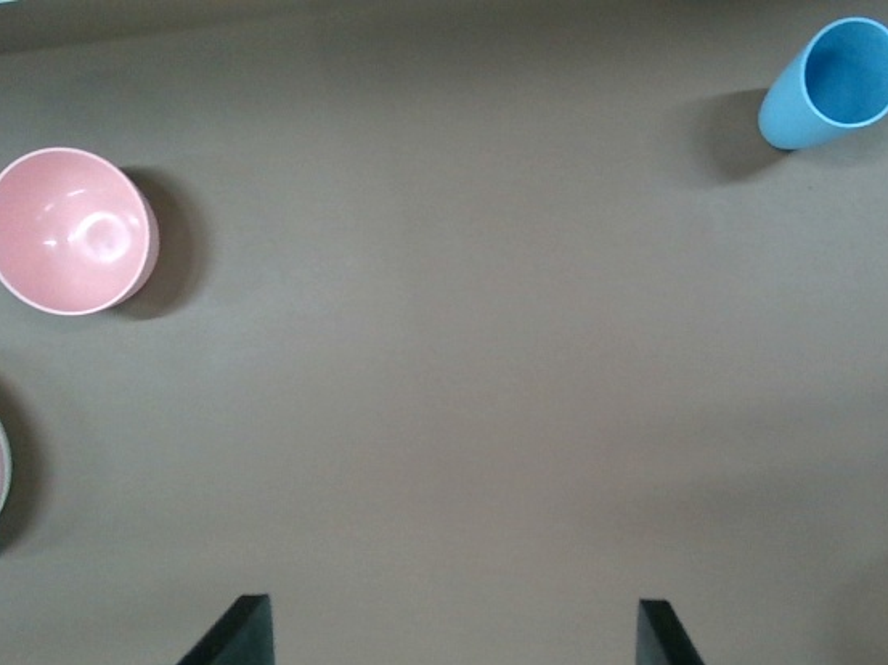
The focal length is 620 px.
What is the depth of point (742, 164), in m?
0.556
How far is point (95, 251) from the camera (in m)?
0.547
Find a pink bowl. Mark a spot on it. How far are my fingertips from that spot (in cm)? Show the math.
Where the fingertips would meet: at (460, 614), depth ≈ 16.4 cm
Pink bowl: at (71, 233), depth ≈ 54.2 cm
Ahead = object depth - fingertip depth = 54.2 - 16.4 = 37.8 cm
Right of the fingertips ≈ -36.9 cm
Down from the fingertips ≈ -19.6 cm
Straight-line distance = sqrt(ahead^2 + right^2 + down^2) = sqrt(37.8^2 + (-36.9)^2 + (-19.6)^2) = 56.3 cm
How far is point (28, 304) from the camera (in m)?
0.562
